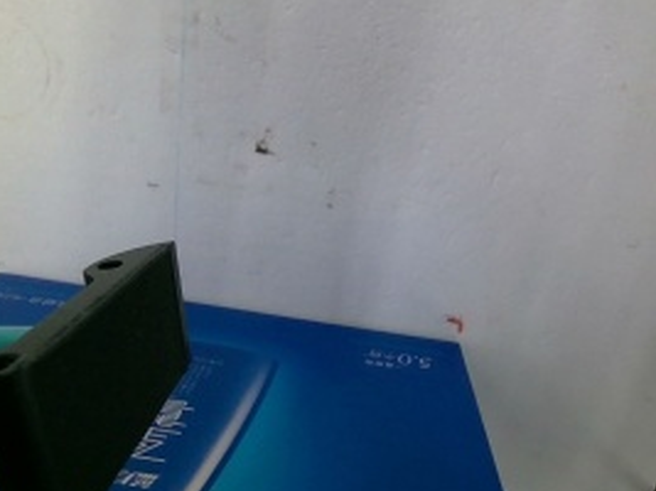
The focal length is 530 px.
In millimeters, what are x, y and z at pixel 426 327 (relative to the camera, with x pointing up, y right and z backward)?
(-45, 54, -284)

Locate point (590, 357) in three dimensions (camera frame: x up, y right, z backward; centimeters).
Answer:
(-6.3, 14.7, -28.3)

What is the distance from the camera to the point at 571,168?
255 mm

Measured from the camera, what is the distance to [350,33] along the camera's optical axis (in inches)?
9.68

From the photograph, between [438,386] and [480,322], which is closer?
[438,386]

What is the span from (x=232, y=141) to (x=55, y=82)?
84mm

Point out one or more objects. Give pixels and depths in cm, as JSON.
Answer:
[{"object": "blue box", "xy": [340, 448], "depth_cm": 19.2}]

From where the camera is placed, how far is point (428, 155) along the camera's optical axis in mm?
259

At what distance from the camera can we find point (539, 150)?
0.833 ft

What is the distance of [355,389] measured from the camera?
9.05 inches

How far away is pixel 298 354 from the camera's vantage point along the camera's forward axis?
0.252m

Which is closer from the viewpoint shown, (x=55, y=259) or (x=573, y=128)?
(x=573, y=128)

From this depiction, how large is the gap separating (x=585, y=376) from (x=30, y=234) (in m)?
0.306

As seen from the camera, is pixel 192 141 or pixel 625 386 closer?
pixel 192 141

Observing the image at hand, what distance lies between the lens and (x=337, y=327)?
28.2 centimetres

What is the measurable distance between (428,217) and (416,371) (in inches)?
3.04

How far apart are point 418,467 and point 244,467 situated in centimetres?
6.1

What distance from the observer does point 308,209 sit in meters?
0.271
